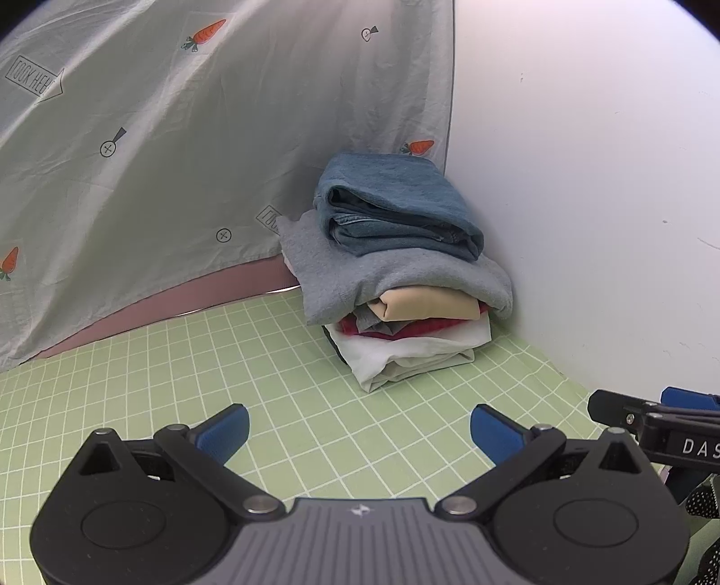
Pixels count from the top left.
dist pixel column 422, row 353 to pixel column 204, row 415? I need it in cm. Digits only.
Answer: 27.8
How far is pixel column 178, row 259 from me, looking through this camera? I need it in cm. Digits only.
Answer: 59.1
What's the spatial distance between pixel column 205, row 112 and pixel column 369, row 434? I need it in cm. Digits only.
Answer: 58.0
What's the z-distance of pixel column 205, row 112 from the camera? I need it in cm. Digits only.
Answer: 46.0
